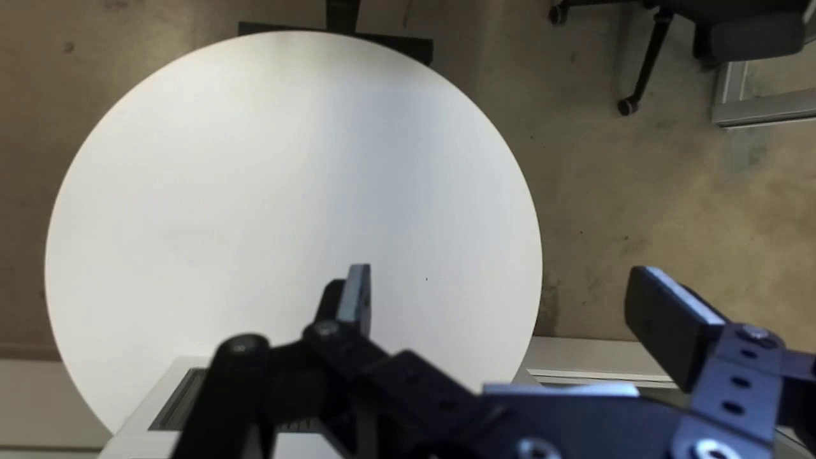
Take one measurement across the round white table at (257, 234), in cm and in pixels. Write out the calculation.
Physical size ≈ 86.4 cm
Opposite edges: (45, 280), (523, 177)
Size in pixels = √((523 − 45)² + (280 − 177)²) = 489 px
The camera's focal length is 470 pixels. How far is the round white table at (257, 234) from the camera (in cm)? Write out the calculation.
Depth = focal length × physical size ÷ size in pixels = 470 × 86.4 ÷ 489 = 83.0 cm
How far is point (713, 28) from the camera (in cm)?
104.7
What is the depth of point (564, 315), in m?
1.760
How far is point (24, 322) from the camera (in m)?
1.421
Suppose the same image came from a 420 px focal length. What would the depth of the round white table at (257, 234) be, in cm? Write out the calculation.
Depth = focal length × physical size ÷ size in pixels = 420 × 86.4 ÷ 489 = 74.2 cm
